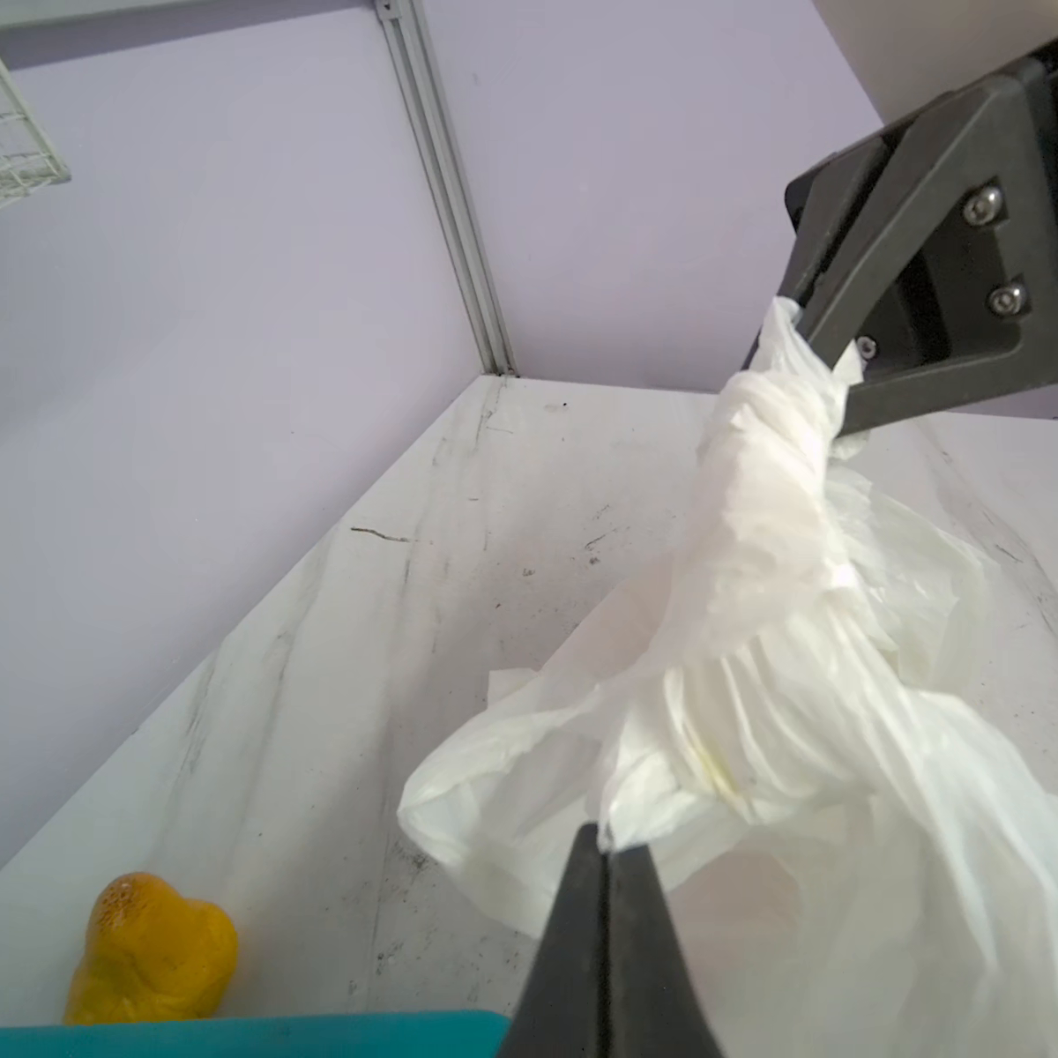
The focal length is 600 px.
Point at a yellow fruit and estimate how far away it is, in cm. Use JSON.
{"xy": [156, 967], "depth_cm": 27.1}
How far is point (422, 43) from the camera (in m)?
0.590
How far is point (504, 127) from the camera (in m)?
0.620
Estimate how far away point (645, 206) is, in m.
0.617
